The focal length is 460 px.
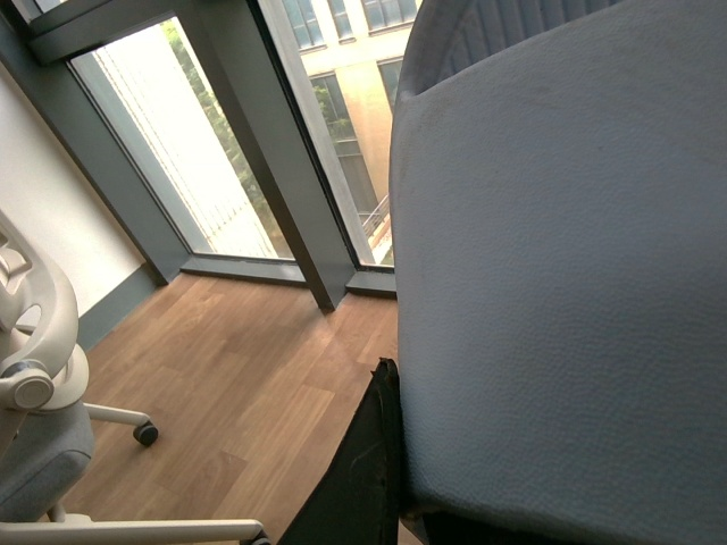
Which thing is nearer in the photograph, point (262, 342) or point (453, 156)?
point (453, 156)

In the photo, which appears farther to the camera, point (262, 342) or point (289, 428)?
point (262, 342)

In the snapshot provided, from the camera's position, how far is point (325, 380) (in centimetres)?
106.1

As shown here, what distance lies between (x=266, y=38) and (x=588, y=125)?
1.06 metres

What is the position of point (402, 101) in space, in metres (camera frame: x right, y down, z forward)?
(0.008, -0.036, 0.093)

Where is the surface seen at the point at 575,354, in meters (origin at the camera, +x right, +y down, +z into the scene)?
(0.030, 0.011, 0.063)

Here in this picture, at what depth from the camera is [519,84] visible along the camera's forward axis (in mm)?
73

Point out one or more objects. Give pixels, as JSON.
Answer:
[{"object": "white office chair", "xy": [47, 386]}]

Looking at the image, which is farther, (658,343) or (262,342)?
(262,342)

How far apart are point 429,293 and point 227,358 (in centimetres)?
124.4

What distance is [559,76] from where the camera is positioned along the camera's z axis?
0.229 feet

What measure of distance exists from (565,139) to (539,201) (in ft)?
0.03

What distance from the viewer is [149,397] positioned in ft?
4.01

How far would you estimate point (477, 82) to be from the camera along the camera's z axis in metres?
0.08

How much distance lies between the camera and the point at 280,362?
115.9 centimetres

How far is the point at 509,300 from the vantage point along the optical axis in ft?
0.22

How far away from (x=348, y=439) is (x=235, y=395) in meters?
1.13

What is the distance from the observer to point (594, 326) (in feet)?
0.21
